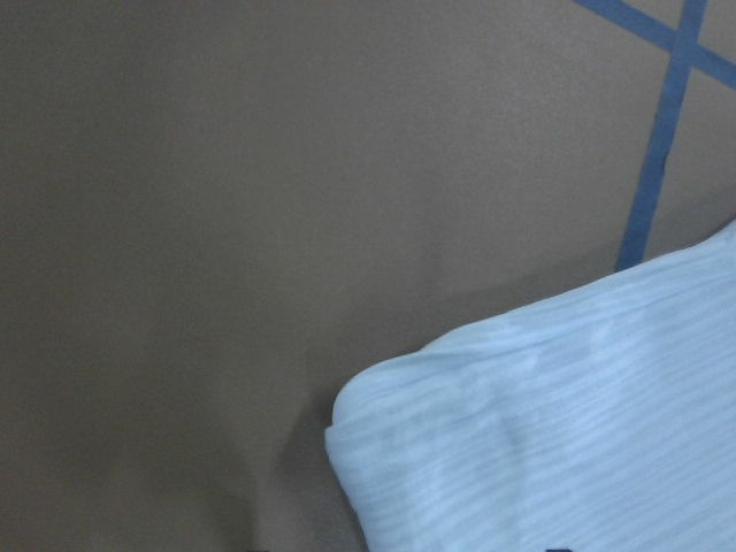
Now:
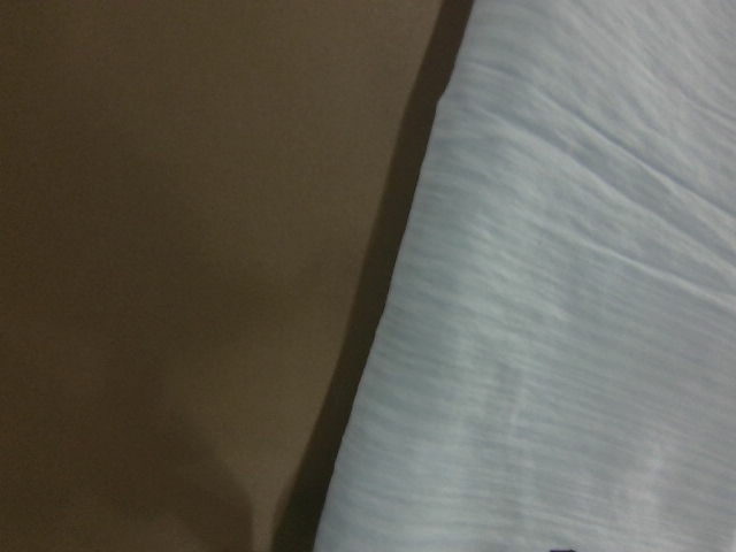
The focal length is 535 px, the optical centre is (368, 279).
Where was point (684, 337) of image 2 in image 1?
out of view
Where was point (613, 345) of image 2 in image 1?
out of view
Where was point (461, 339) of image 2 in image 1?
out of view
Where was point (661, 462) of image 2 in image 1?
out of view
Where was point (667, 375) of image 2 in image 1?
out of view
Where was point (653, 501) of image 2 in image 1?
out of view
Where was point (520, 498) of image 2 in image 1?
out of view
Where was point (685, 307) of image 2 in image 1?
out of view
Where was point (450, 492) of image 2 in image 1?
out of view
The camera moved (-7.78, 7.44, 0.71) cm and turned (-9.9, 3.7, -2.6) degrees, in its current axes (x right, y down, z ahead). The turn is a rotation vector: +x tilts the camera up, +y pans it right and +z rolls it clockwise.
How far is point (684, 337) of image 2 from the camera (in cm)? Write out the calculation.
In image 1: out of view, so can't triangulate
Depth ≈ 18.0 cm
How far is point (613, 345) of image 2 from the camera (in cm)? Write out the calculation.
In image 1: out of view, so can't triangulate
Depth ≈ 17.1 cm
